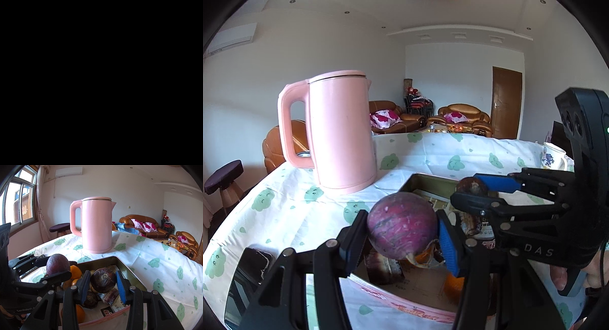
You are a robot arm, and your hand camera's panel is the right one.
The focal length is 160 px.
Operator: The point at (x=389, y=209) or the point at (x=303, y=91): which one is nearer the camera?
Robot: Looks like the point at (x=389, y=209).
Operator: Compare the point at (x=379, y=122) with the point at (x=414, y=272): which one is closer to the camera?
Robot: Looks like the point at (x=414, y=272).
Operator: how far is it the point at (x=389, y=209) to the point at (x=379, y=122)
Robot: Looks like 2662 mm.
